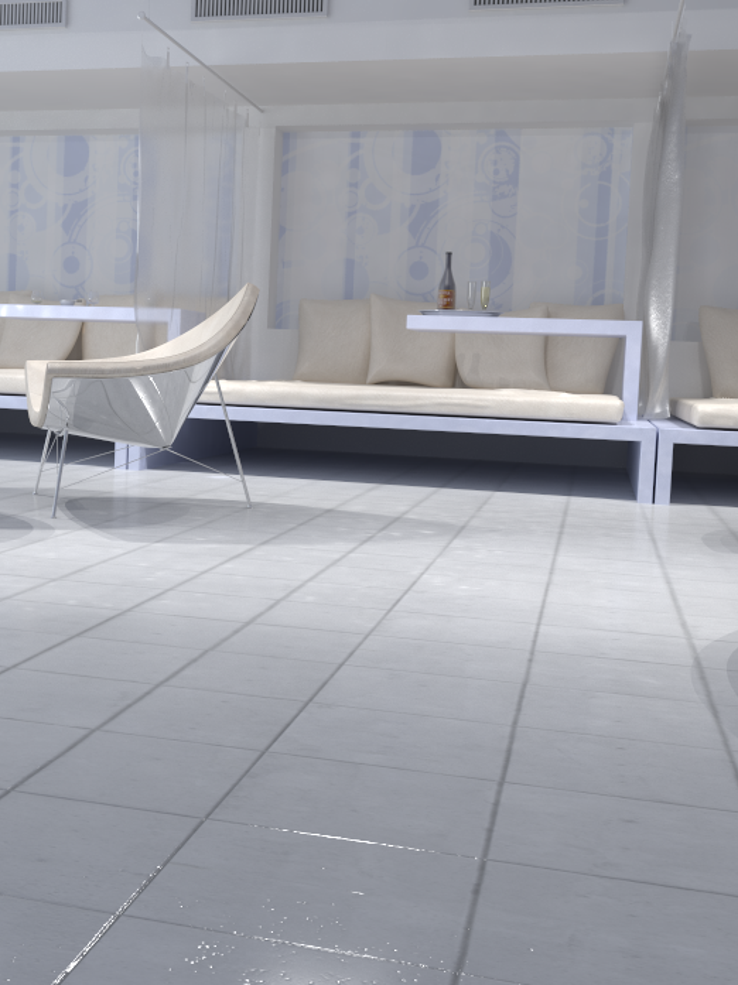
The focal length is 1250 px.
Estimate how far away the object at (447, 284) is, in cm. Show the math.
Opposite edges: (448, 251), (446, 309)
Real size ≈ 28.3 cm
Apparent size = sqrt((448 - 446)^2 + (309 - 251)^2) = 58 px
Depth = focal length * real size / apparent size = 1250 * 28.3 / 58 = 609.9 cm
